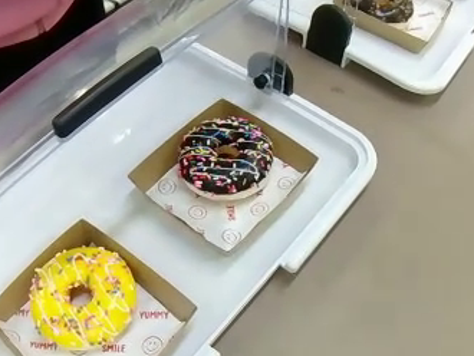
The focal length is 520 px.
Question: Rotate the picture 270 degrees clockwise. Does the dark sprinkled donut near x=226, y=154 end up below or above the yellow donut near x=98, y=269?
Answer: Above

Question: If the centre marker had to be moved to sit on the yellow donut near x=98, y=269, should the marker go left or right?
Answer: Left

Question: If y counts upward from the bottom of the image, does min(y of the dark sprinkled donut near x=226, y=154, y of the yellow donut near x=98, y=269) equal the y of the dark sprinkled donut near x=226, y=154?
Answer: No

